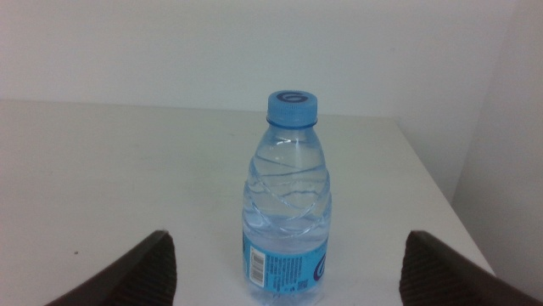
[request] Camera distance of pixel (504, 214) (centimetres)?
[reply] 56.9 cm.
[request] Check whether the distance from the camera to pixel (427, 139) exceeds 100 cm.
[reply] No.
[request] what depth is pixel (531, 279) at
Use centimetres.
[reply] 50.1 cm.
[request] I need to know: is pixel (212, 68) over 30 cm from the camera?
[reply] Yes.
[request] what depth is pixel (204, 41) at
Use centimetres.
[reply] 59.5 cm.
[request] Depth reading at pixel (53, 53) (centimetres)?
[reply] 61.1 cm.
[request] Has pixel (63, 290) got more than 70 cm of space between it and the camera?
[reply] No.
